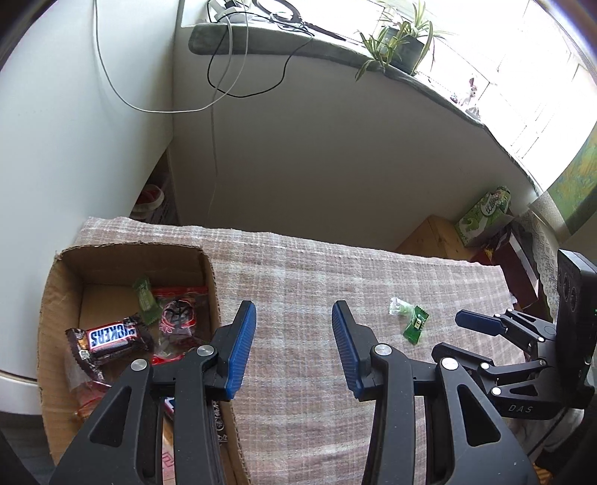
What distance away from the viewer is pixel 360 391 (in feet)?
0.211

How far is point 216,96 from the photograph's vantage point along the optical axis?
1.395 feet

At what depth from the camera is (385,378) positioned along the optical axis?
0.063m

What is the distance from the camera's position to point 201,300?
20.3 cm

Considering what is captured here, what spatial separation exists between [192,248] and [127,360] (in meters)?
0.123

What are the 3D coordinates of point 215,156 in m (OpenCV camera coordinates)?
(-0.213, -0.248, 0.563)

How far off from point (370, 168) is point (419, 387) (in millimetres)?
660

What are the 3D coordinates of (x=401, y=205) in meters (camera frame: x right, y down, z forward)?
(0.394, -0.156, 0.765)

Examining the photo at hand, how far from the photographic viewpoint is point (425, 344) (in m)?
0.246

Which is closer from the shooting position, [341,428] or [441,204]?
[341,428]

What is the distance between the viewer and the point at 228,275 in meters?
0.234

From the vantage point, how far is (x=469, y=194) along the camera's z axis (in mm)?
708

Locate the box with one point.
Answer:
(209, 284)

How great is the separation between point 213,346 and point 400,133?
65.5 centimetres

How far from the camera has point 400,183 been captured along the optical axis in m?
0.677

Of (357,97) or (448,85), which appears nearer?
(357,97)

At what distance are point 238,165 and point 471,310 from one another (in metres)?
0.645

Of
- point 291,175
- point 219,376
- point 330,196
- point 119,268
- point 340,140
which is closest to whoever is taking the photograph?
point 219,376
